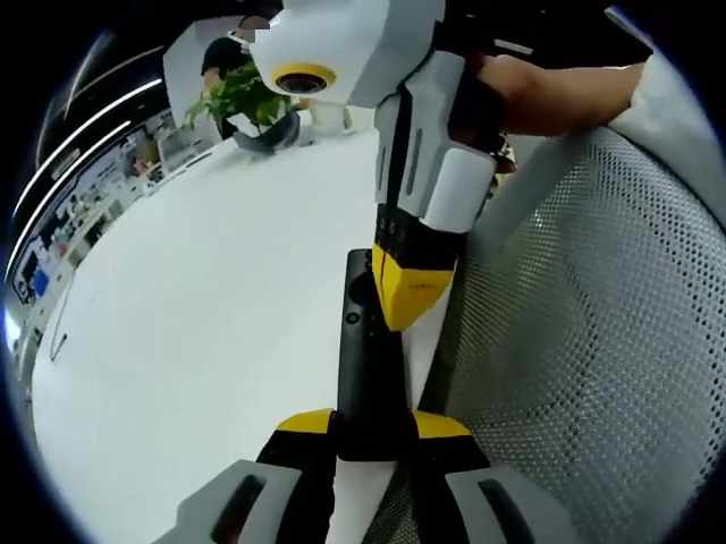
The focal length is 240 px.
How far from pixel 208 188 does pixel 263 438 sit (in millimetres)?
499

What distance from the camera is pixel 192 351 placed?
0.16 meters

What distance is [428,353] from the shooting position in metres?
0.15

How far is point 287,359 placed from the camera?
15.3 centimetres

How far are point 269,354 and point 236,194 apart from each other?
320 millimetres

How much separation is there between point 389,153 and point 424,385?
129 millimetres

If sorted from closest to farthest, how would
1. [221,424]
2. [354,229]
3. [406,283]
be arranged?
[406,283] < [221,424] < [354,229]

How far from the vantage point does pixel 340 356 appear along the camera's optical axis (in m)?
0.13

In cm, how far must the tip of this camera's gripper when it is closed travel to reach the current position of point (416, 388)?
3.1

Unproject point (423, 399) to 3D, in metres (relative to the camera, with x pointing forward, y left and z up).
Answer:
(0.136, -0.030, -0.067)

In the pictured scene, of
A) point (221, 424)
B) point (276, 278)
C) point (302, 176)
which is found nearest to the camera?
point (221, 424)

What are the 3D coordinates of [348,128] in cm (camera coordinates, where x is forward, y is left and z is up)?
(52.3, 7.0, 42.8)

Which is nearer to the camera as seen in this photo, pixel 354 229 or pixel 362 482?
pixel 362 482

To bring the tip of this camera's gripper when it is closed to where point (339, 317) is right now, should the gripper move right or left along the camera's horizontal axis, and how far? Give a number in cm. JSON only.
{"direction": "left", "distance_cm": 2.3}

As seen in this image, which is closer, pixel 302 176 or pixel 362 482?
pixel 362 482

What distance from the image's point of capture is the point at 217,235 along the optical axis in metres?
0.26

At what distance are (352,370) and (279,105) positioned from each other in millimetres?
637

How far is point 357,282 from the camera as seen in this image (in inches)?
6.07

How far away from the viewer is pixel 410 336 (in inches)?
6.28

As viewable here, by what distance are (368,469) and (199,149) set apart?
316.9cm

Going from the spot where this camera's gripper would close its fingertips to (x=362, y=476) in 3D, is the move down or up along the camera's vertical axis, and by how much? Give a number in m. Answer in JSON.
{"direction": "down", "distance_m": 0.050}

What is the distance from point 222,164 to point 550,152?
699 millimetres

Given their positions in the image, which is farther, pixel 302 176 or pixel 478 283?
pixel 302 176

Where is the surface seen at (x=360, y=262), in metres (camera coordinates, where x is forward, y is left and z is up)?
(0.163, 0.010, 0.020)

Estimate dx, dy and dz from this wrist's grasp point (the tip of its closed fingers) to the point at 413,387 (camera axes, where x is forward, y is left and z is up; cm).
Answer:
(1.2, -2.6, -0.7)

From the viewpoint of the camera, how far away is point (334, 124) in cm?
48.4

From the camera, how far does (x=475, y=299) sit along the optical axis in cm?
17.6
